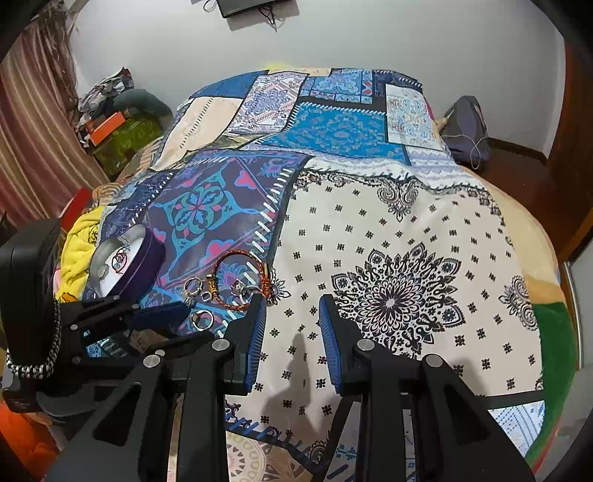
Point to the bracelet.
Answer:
(240, 277)

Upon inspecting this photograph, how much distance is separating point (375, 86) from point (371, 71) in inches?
3.50

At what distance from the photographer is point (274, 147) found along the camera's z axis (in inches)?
13.76

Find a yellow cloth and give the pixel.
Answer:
(79,251)

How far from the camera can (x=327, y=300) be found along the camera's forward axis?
0.112 meters

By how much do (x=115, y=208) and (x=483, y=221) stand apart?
600 mm

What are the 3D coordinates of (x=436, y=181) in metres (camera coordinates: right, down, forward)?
(0.161, -0.070, 0.206)

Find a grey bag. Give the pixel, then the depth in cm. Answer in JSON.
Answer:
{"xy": [463, 126], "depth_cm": 84.6}

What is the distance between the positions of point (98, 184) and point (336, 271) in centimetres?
202.5

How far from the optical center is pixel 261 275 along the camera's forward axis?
0.655ft

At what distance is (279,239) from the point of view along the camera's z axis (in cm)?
21.2

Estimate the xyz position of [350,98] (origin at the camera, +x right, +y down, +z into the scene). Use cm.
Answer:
(15.8, -37.7, 48.4)

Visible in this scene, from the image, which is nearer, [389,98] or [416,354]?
[416,354]

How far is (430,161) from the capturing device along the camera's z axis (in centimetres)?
30.5

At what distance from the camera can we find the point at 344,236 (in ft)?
0.645

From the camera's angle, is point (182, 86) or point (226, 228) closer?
point (226, 228)

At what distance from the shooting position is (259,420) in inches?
5.02

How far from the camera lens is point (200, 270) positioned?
8.47 inches

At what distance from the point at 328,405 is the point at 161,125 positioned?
2024 mm

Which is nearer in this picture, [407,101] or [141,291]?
[141,291]
